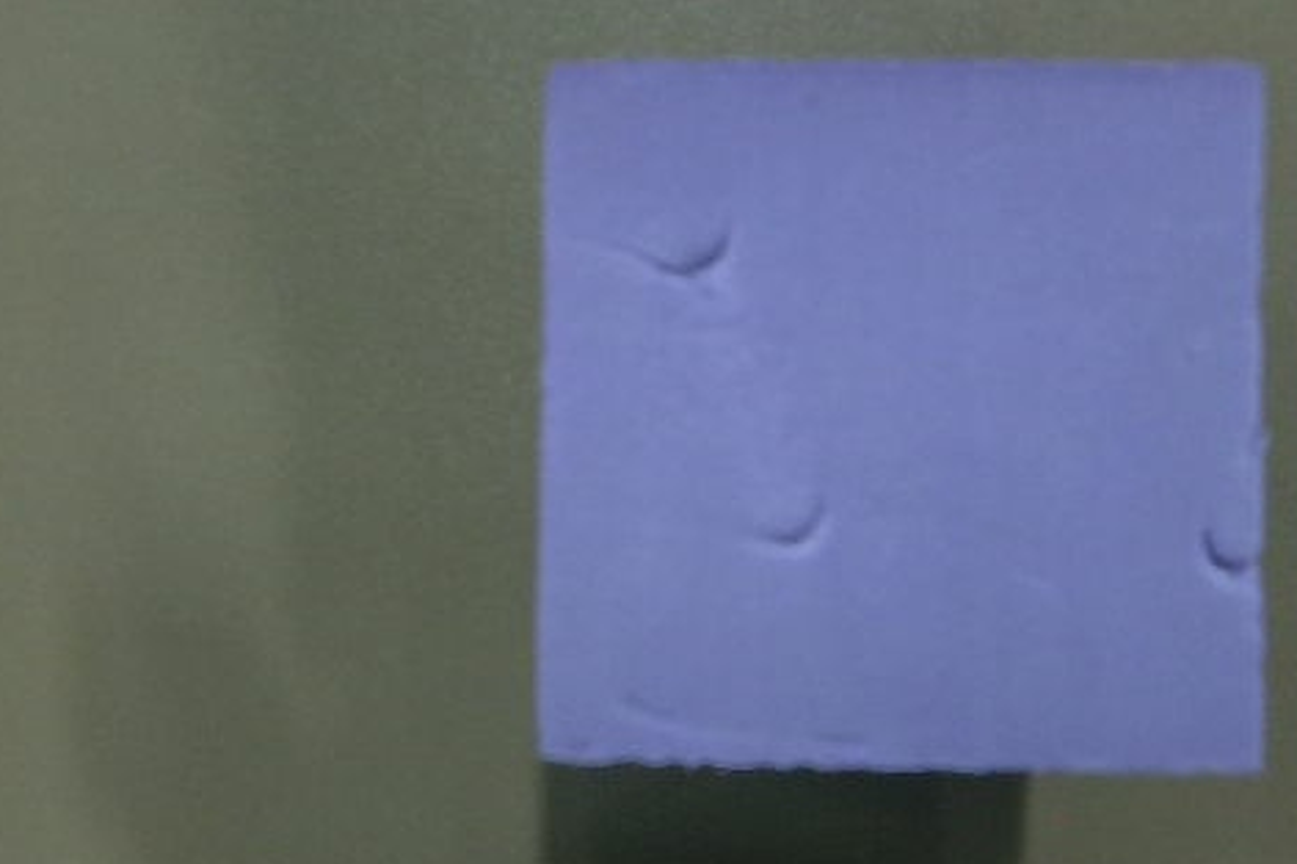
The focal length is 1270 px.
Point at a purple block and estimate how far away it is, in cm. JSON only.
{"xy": [909, 440], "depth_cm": 10.7}
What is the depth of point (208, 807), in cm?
17.0
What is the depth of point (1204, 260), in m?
0.106
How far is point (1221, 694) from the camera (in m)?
0.106
